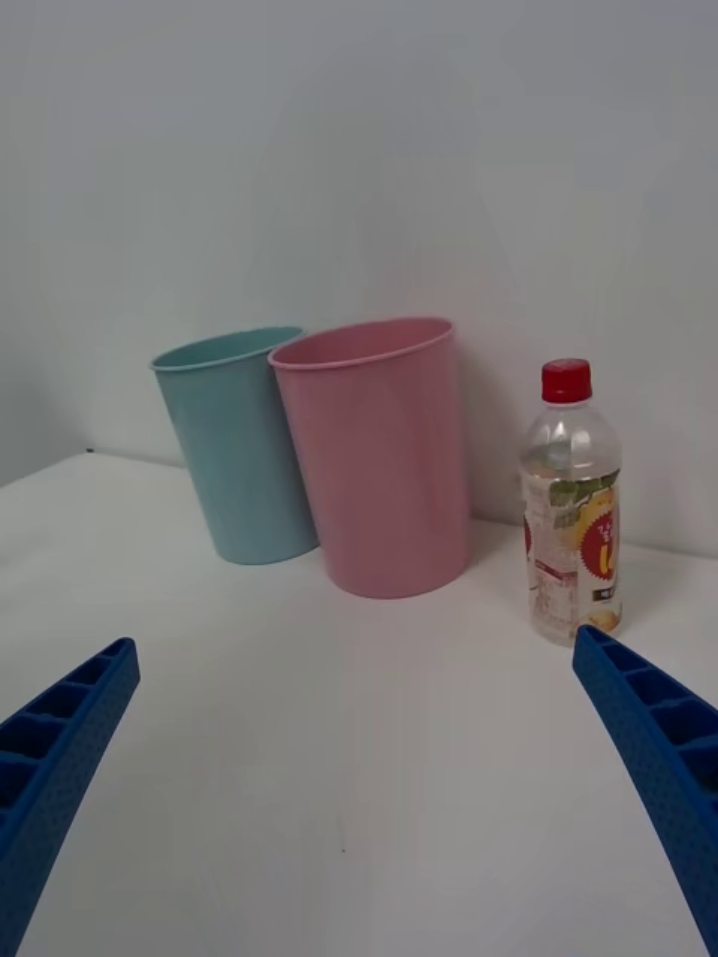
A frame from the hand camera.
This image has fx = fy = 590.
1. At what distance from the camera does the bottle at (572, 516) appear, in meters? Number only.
0.393
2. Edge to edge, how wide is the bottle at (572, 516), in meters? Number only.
0.062
